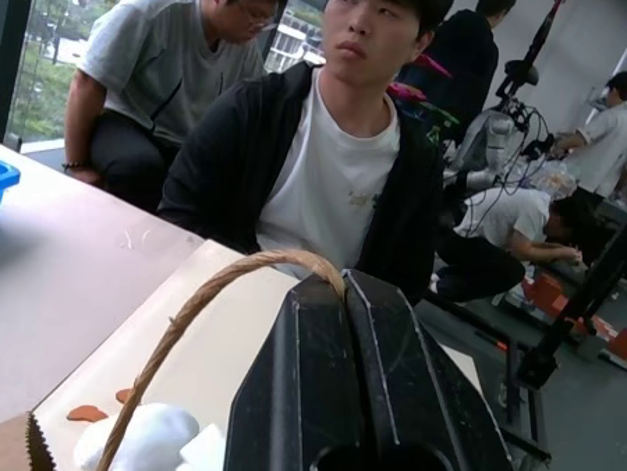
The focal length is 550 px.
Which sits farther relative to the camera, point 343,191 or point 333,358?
point 343,191

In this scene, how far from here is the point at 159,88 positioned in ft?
4.63

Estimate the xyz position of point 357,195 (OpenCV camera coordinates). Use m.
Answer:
(0.074, -0.069, 0.973)

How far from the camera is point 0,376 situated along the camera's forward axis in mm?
384

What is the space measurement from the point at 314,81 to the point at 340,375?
2.970 feet

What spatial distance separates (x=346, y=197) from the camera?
0.97 meters

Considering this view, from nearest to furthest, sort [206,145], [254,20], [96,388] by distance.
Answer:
[96,388] → [206,145] → [254,20]

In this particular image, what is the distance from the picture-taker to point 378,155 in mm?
959

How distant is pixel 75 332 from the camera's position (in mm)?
462

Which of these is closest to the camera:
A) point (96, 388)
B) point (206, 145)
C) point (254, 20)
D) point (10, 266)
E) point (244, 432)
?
point (244, 432)

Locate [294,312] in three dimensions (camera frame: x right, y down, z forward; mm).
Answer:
(-3, 11, 78)

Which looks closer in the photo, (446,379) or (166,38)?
(446,379)

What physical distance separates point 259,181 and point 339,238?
0.591 feet

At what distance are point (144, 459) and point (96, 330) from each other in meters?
0.19

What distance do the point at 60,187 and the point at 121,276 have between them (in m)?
0.21

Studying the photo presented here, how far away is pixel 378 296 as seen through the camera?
3.18 inches

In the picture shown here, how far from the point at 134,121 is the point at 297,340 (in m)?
1.46

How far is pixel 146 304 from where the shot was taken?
0.54 metres

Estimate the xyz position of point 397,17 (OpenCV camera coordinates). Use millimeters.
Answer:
(119, -312, 806)

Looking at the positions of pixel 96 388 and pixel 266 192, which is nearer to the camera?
pixel 96 388

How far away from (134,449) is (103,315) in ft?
0.67

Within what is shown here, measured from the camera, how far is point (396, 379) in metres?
0.07

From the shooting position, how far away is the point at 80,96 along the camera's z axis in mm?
1308
